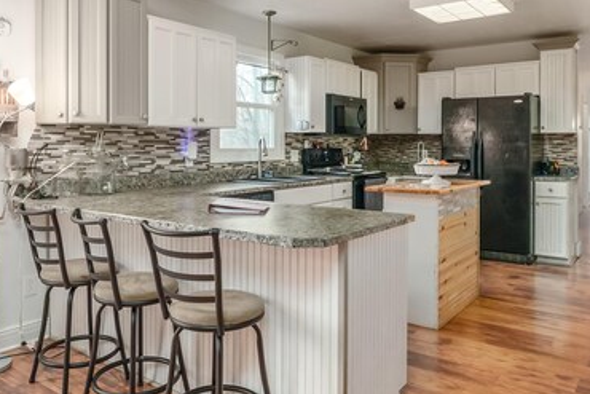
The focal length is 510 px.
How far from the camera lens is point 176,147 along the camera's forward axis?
4165mm

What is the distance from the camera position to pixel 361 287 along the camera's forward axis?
2138 millimetres

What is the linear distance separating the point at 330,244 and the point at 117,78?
85.4 inches

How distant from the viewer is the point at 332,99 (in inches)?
216

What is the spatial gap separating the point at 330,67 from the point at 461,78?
173cm

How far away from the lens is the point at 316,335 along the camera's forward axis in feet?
6.91

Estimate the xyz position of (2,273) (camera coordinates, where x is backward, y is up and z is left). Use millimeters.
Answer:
(-3131, -472, 1823)

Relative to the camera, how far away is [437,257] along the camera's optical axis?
139 inches

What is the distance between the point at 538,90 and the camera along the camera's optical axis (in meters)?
5.78

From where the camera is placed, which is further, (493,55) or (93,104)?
(493,55)

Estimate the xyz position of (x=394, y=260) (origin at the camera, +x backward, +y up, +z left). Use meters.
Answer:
(-2.42, -0.29, -0.46)

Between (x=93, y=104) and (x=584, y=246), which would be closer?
(x=93, y=104)

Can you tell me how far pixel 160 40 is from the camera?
3.60m

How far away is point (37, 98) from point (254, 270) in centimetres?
195

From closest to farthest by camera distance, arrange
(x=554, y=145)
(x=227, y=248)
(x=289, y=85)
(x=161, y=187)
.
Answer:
(x=227, y=248) < (x=161, y=187) < (x=289, y=85) < (x=554, y=145)

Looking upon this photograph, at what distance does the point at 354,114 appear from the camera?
5824 millimetres

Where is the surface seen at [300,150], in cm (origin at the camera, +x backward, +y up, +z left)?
(-565, 52, -5)

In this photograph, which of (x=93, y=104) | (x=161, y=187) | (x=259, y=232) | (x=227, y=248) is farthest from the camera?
(x=161, y=187)

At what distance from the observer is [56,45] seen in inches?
122

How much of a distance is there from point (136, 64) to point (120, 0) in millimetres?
426

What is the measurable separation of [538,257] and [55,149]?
16.4 ft

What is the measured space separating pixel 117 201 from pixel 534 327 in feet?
9.55

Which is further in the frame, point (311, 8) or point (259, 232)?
point (311, 8)
